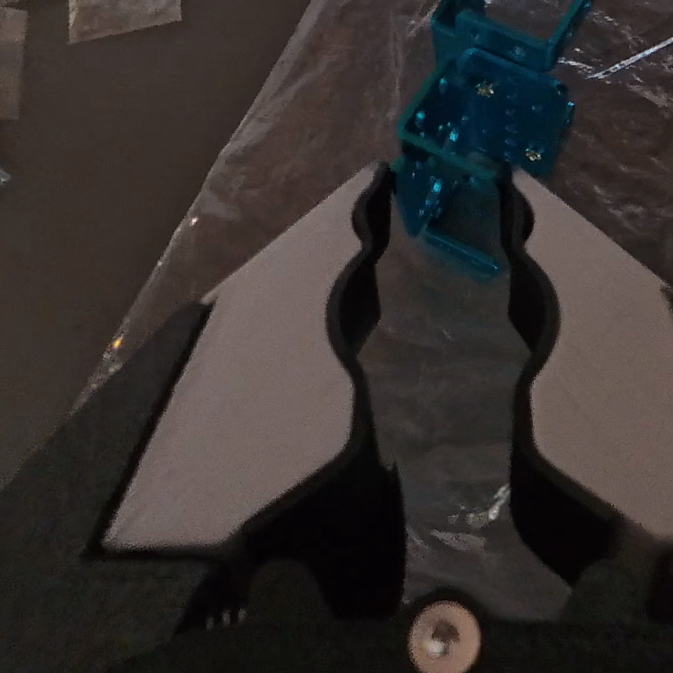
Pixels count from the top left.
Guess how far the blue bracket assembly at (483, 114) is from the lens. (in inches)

5.7in

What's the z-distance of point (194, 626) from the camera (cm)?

6.6cm

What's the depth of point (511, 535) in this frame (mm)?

158mm

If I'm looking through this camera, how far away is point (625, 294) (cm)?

8.9cm

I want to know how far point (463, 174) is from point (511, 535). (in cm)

8.8cm

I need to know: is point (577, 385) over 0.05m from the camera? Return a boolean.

True

